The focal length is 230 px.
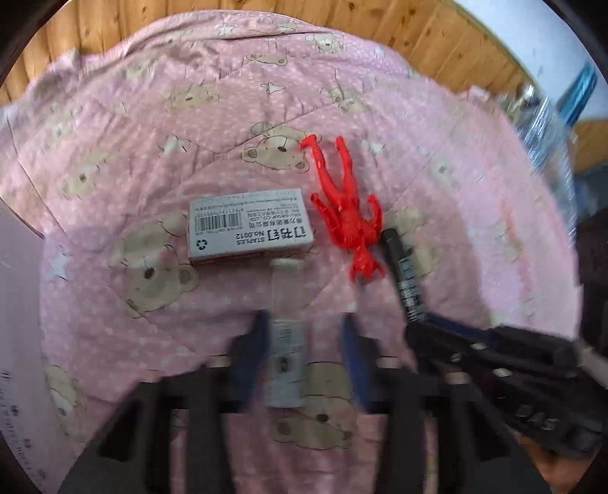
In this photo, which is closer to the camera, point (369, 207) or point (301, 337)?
point (301, 337)

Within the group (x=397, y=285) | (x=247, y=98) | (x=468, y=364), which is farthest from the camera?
(x=247, y=98)

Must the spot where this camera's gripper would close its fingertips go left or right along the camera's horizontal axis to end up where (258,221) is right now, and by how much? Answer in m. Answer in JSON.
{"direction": "left", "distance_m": 0.026}

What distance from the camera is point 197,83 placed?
0.19m

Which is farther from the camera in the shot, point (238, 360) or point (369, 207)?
point (369, 207)

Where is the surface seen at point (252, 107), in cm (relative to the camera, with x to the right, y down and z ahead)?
(-5.0, -14.7, 19.1)

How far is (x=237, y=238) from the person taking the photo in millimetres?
127

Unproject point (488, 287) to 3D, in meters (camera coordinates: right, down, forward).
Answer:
(0.187, 0.030, 0.181)

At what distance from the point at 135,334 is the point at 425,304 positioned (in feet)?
0.65

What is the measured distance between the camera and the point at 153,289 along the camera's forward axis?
119mm

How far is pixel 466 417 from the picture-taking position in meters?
0.05

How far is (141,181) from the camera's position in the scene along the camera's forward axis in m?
0.14

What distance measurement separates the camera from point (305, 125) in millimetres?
195

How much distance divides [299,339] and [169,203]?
4.89 inches

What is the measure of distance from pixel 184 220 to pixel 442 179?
254mm

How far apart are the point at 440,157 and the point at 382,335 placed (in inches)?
9.13

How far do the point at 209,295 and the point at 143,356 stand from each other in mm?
57

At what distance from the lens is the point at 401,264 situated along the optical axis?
0.15 m

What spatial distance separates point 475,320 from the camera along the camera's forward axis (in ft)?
0.54

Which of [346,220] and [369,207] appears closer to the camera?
[346,220]

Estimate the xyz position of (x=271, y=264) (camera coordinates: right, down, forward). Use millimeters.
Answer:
(-20, 4, 140)

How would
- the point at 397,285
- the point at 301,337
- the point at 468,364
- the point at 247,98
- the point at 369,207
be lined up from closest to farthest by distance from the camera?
the point at 468,364 → the point at 301,337 → the point at 397,285 → the point at 369,207 → the point at 247,98

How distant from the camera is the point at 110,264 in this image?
11.5 centimetres

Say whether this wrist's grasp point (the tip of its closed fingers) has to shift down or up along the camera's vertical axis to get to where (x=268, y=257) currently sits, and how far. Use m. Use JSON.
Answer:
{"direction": "up", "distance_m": 0.035}

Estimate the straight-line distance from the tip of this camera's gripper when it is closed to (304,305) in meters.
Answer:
0.009

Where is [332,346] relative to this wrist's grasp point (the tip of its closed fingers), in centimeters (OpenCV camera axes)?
(1.7, 1.8, 0.1)

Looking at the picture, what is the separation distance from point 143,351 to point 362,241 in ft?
0.51
